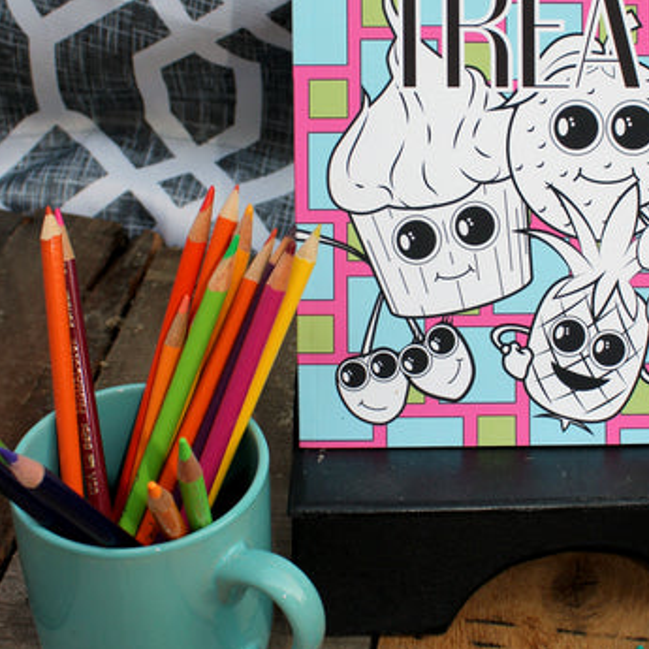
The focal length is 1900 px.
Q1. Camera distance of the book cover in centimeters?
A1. 70.7 centimeters

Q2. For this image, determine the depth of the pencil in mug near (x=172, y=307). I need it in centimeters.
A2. 67.2 centimeters

